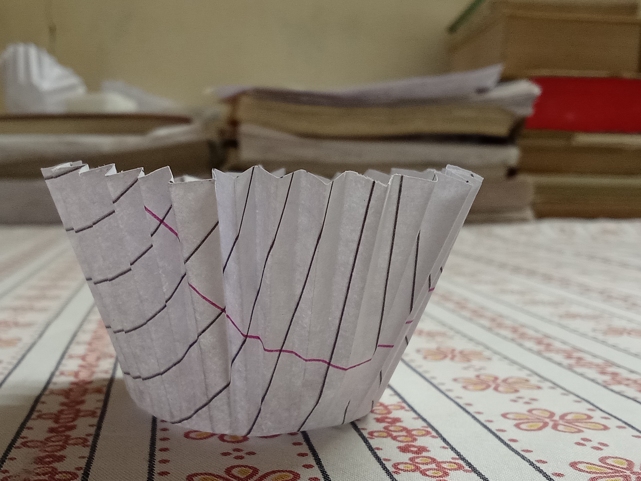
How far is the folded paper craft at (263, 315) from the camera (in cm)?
13.5
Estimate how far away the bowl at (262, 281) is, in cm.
13.5
